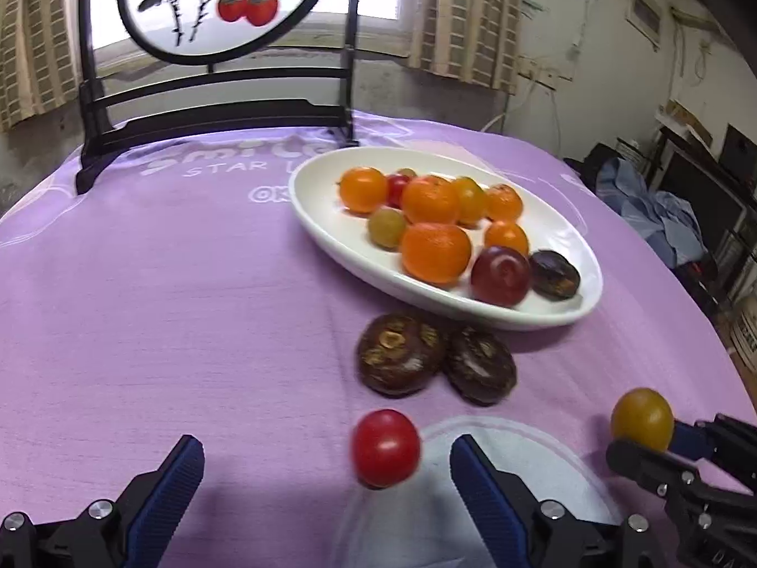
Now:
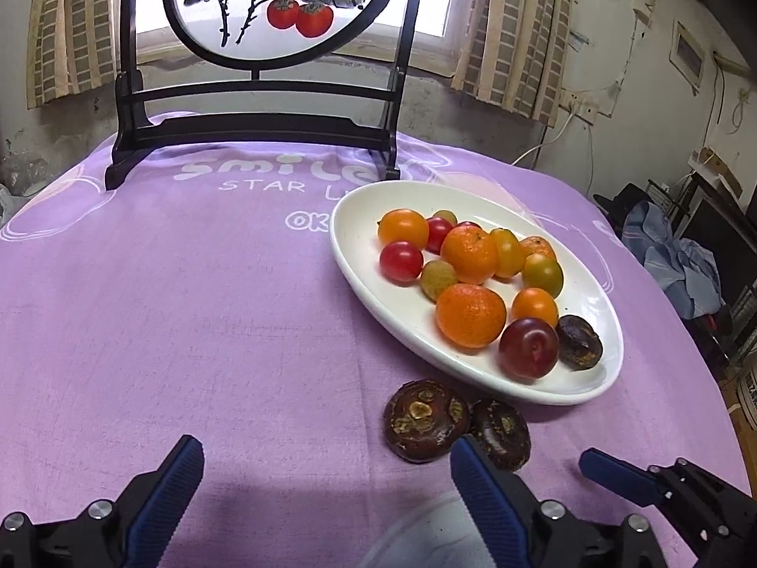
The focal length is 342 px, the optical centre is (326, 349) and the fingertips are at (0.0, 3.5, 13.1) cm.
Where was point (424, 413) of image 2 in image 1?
[396, 342]
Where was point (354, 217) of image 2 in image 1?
[314, 181]
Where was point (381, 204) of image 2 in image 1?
[340, 168]
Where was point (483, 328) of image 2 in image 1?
[449, 258]
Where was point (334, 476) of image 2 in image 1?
[311, 417]
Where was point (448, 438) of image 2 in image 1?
[426, 364]
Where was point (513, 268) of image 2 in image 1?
[477, 213]
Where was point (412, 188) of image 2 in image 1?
[370, 151]
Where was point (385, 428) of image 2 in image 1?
[359, 364]
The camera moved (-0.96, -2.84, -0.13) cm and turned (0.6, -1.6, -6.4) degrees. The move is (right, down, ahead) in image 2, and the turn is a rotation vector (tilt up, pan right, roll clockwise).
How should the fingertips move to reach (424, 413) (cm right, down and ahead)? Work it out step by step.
In image 1: (396, 342)
Lens distortion: small
With the camera's turn undone = (396, 342) rotated by (-0.6, 1.6, 6.4) degrees = (406, 354)
Disparity in y = 354 - 413 = -59 px
Pixels from centre = 354 - 349 = 5 px
Depth = (focal length * move down - pixels from centre * move ahead) / disparity = (342 * (-2.84) - 5 * (-0.13)) / (-59) = (-971.28 - (-0.65)) / (-59) = -970.63 / (-59) = 16.5 cm
Right of the camera ~ 4.9 cm
Down from the camera ~ 3.2 cm
Offset = (right, down, depth) - fingertips = (4.9, 3.2, 16.5) - (0.0, 3.5, 13.1) = (4.9, -0.3, 3.4) cm
Would the fingertips close on that exact spot? no
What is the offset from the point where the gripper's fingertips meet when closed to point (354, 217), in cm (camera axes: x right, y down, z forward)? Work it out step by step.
In image 1: (314, 181)
Lens distortion: too large to triangulate
Estimated depth ~ 25.8 cm
Right of the camera ~ 2.3 cm
Down from the camera ~ -10.5 cm
Offset = (right, down, depth) - fingertips = (2.3, -10.5, 25.8) - (0.0, 3.5, 13.1) = (2.3, -14.0, 12.7) cm
Would the fingertips close on that exact spot? no
